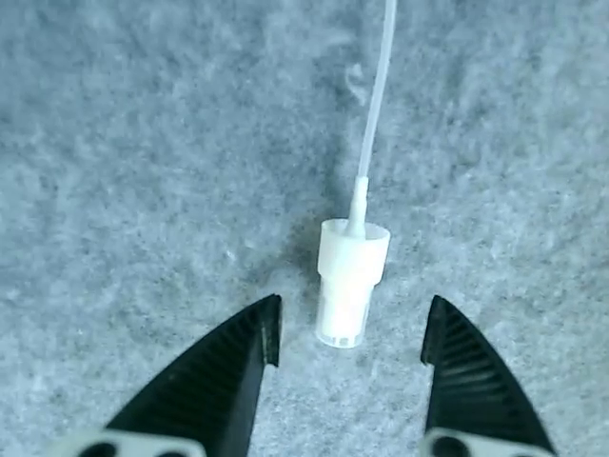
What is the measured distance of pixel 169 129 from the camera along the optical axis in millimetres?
137

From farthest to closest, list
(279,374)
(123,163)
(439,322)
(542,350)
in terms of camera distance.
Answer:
(542,350), (279,374), (123,163), (439,322)

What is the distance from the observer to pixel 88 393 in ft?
0.524

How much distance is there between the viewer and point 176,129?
0.452 ft

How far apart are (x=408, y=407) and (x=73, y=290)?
5.65 inches

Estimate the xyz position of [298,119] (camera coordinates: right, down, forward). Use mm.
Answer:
(-6, -37, 143)

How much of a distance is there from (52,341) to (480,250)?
0.163 meters

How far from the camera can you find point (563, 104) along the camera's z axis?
0.521 ft

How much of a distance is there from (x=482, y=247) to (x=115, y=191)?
13.7cm

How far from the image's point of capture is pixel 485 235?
0.170 m

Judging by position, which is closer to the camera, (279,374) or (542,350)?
(279,374)

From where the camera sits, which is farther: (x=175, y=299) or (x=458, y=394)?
(x=175, y=299)

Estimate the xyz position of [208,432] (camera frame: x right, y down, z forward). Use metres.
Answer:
(-0.020, 0.038, 0.080)

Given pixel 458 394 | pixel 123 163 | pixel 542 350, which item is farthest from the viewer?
pixel 542 350

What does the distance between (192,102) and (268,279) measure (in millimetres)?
67

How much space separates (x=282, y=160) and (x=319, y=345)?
75 mm

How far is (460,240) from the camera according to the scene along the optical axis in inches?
6.64

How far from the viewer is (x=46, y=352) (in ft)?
0.499

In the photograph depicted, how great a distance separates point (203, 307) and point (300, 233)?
4.5 cm

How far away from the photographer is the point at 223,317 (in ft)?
0.528

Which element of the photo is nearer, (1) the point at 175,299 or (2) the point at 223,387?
(2) the point at 223,387

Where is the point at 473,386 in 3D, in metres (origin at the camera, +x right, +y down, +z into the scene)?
(0.033, 0.033, 0.091)

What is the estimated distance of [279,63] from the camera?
0.449 ft
